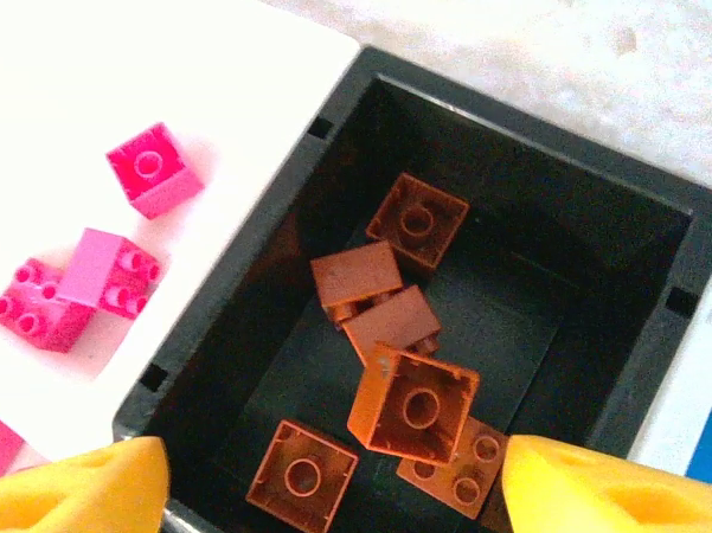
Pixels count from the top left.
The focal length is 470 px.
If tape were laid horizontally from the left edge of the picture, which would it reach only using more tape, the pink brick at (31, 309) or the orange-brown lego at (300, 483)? the orange-brown lego
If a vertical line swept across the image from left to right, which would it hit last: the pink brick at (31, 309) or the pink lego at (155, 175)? the pink lego
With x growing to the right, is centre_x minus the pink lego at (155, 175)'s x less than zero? no
